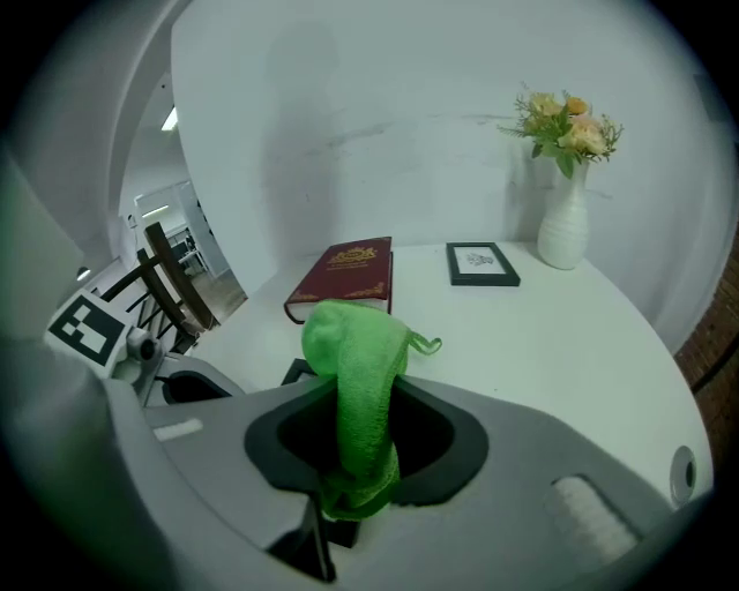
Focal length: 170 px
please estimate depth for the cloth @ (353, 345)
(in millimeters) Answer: Roughly 101 mm.
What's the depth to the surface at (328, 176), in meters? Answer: Roughly 0.380 m.
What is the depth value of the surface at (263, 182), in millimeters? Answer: Roughly 421 mm.
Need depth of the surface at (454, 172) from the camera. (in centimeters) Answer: Roughly 31.2 cm.
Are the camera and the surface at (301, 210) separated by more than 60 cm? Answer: No.
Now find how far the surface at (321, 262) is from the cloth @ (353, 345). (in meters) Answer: Roughly 0.273 m.
